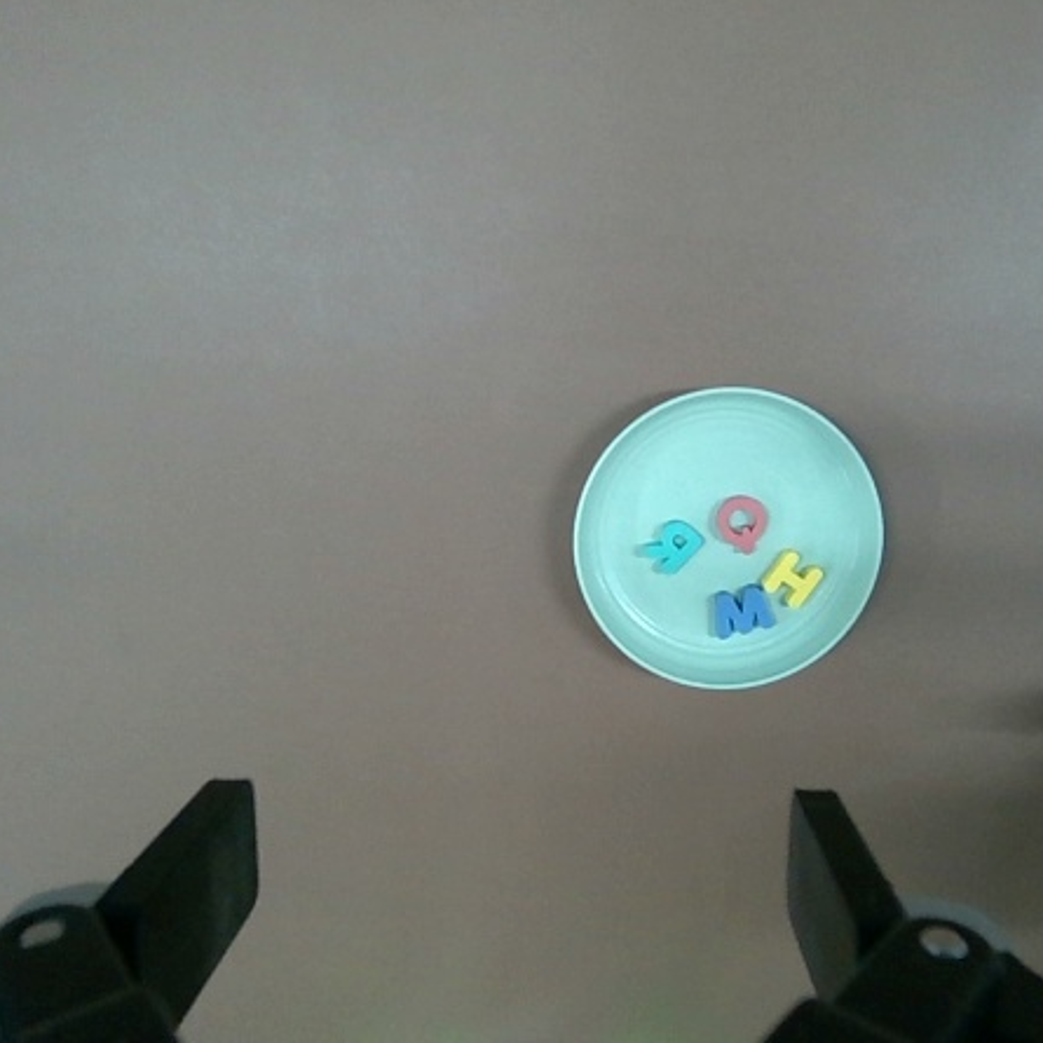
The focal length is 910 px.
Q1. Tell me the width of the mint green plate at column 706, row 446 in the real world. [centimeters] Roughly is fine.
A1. The mint green plate at column 706, row 446: about 20 cm.

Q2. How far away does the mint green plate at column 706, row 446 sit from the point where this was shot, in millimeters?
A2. Roughly 593 mm from the viewpoint.

